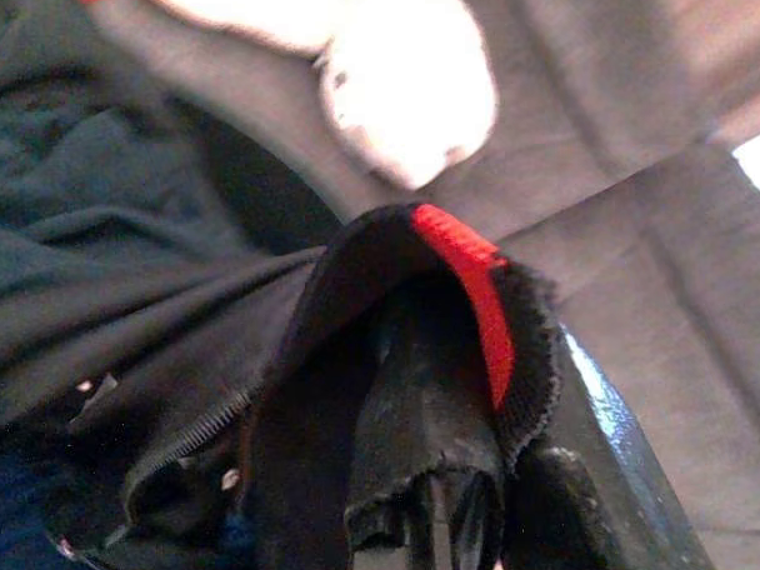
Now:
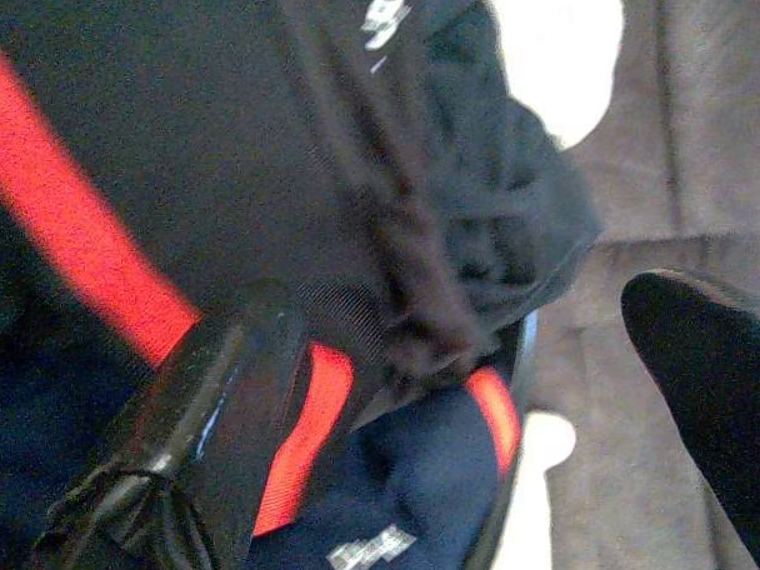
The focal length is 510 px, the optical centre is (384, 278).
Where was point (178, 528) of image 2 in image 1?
on the gripper
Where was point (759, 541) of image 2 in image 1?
on the gripper
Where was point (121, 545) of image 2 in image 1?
on the gripper
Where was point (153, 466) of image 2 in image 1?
on the gripper
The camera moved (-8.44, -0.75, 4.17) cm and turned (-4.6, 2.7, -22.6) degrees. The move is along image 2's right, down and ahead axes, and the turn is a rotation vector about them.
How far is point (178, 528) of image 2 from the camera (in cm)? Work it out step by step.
Match in image 1: it moves with the camera, so can't triangulate
Depth by eye ≈ 5.7 cm
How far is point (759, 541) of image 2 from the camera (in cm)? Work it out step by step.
Match in image 1: it moves with the camera, so can't triangulate
Depth by eye ≈ 6.6 cm
